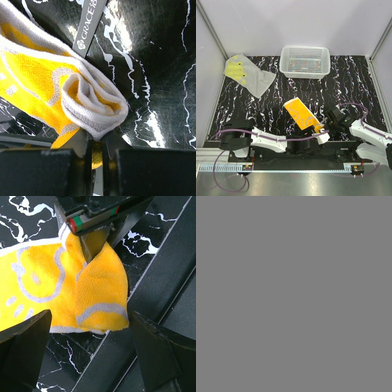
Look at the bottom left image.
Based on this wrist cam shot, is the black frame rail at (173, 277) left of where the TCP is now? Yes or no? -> no
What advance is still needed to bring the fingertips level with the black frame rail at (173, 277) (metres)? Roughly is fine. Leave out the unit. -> 0.04
